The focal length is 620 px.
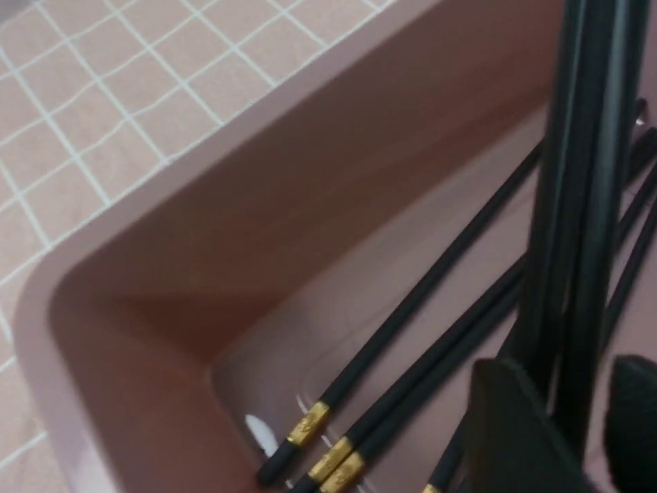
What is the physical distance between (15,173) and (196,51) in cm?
13.8

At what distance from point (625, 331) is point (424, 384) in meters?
0.083

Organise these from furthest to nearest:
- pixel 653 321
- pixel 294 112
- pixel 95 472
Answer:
pixel 653 321 > pixel 294 112 > pixel 95 472

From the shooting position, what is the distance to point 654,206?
0.912 feet

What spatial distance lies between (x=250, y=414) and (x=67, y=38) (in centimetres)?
31.7

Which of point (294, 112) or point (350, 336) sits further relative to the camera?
point (350, 336)

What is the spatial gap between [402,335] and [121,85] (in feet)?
0.838

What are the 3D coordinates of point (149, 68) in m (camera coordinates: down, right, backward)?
(-0.116, -0.117, -0.402)

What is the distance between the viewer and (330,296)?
28.3 centimetres

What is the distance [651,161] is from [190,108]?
0.250 meters

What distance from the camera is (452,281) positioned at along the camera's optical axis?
278mm

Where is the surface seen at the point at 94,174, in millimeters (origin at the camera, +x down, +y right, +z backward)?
(-43, -140, -368)

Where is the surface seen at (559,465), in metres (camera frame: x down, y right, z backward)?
(0.028, 0.029, -0.080)

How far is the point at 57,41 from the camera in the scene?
0.439m

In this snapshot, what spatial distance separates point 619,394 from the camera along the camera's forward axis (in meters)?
0.119

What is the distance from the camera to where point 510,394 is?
10.0 cm

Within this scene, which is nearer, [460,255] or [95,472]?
[95,472]

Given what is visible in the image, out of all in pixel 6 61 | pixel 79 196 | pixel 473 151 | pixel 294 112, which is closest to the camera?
pixel 294 112

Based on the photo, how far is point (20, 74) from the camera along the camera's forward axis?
0.430 meters

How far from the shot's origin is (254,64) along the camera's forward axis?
0.382 m

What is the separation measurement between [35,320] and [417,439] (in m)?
0.151

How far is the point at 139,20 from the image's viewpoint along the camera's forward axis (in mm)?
427

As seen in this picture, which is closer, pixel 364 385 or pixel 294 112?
pixel 294 112
